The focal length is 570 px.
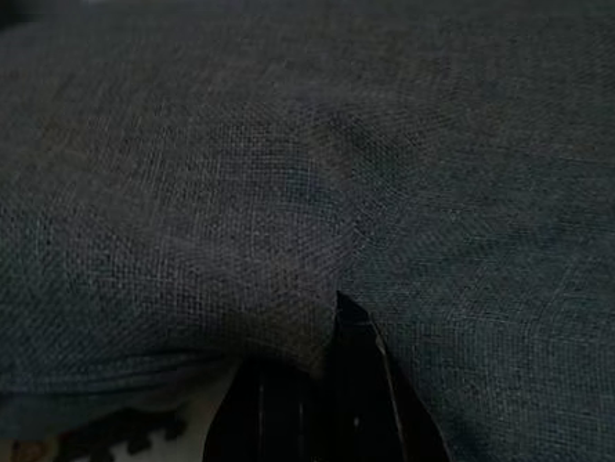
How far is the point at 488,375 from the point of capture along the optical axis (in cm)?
9.2

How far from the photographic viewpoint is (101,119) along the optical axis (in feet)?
0.342

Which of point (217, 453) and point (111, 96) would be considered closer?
point (217, 453)

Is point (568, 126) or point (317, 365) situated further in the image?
point (568, 126)

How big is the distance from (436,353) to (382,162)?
0.040 metres

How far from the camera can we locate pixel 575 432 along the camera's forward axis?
3.41 inches

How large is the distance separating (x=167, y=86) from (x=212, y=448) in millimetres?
73

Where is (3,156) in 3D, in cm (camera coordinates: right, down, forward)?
(-5.1, -1.2, 9.1)

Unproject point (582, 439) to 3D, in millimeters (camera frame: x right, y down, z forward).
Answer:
(41, 31, 86)

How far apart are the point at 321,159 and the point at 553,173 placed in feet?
0.157

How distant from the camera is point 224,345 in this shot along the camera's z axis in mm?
81

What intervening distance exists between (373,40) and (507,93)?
3.2 cm

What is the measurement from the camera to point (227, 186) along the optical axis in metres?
0.097

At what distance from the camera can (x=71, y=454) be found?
705 millimetres

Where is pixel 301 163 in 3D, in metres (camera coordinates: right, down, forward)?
(-0.001, -0.012, 0.104)

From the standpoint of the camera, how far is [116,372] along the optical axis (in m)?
0.080

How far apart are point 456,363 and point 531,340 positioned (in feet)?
0.042

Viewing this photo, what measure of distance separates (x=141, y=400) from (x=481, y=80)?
0.097m

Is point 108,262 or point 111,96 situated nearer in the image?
point 108,262

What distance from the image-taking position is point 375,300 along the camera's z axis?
100 mm

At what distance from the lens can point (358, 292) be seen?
0.101 meters
